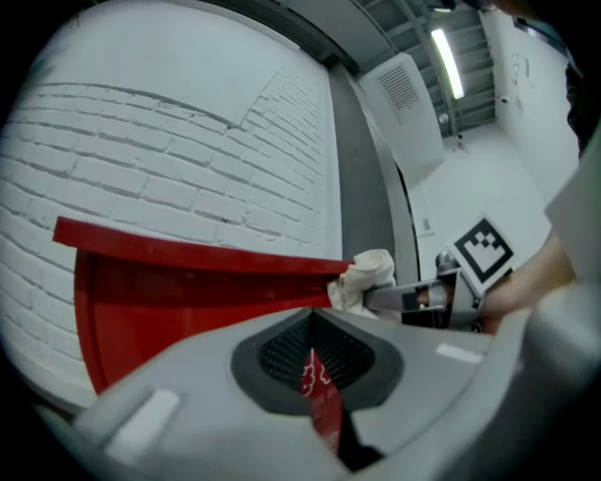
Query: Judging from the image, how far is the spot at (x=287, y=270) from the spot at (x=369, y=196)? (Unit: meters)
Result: Somewhere around 0.471 m.
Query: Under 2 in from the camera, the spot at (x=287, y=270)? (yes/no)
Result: No.
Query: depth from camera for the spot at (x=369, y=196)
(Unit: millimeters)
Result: 478 mm from the camera.
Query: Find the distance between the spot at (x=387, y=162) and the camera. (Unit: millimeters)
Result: Somewhere near 558 mm.
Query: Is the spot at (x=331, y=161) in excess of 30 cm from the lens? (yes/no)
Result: Yes.
